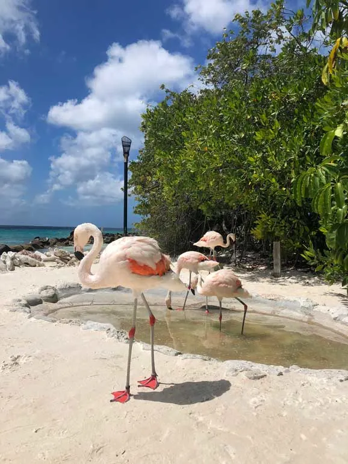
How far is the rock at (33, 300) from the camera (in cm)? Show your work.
Opposite edges: (24, 300), (42, 300)
Real span ≈ 39.0 cm
Apparent span = 42 - 24 = 18 px
Focal length ≈ 330 px
Distance from the camera = focal length * real span / apparent span = 330 * 39.0 / 18 = 715.0 cm
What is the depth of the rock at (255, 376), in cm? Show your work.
Opposite edges: (245, 374), (266, 376)
Real span ≈ 23.2 cm
Apparent span = sqrt((266 - 245)^2 + (376 - 374)^2) = 21 px
Distance from the camera = focal length * real span / apparent span = 330 * 23.2 / 21 = 364.6 cm
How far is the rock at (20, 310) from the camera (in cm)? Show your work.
Opposite edges: (9, 308), (30, 311)
Real span ≈ 39.5 cm
Apparent span = sqrt((30 - 9)^2 + (311 - 308)^2) = 21 px
Distance from the camera = focal length * real span / apparent span = 330 * 39.5 / 21 = 620.7 cm
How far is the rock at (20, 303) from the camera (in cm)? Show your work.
Opposite edges: (11, 303), (30, 306)
Real span ≈ 37.9 cm
Apparent span = sqrt((30 - 11)^2 + (306 - 303)^2) = 19 px
Distance from the camera = focal length * real span / apparent span = 330 * 37.9 / 19 = 658.3 cm
